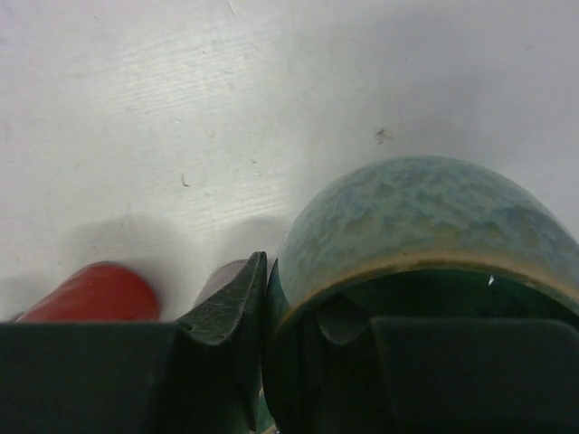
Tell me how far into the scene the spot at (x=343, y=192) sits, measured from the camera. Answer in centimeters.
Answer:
10.9 centimeters
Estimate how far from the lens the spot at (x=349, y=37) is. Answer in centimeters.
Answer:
21.8 centimeters
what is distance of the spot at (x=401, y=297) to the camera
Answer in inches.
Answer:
6.3 inches
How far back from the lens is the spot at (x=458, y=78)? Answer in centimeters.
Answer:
22.5 centimeters
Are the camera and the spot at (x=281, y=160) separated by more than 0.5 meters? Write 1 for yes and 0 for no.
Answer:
0
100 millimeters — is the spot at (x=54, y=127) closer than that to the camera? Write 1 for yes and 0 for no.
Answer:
0
